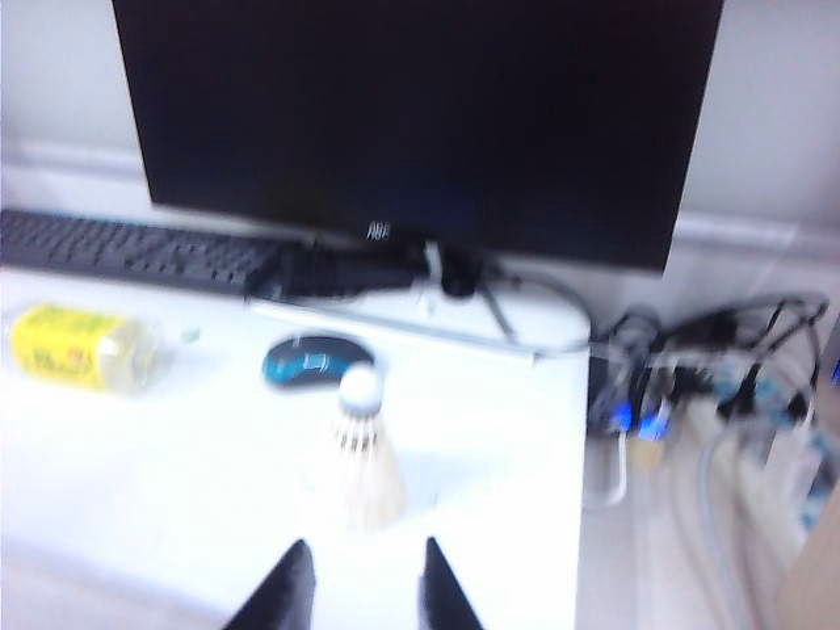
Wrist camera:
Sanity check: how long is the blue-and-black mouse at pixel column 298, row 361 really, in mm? 92mm
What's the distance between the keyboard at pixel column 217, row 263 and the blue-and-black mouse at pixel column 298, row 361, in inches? 9.1in
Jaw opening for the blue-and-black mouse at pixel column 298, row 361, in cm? 4.1cm
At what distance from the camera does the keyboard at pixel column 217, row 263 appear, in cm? 66.7cm
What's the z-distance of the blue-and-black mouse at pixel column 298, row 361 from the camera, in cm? 50.0cm
